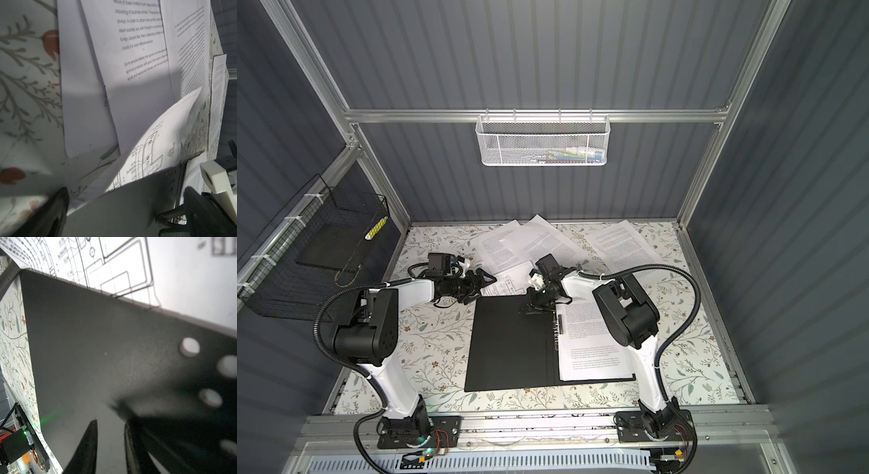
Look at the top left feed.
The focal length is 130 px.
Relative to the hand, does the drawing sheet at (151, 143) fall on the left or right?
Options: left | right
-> right
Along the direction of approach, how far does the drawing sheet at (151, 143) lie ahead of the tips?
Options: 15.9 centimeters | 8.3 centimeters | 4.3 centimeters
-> 8.3 centimeters
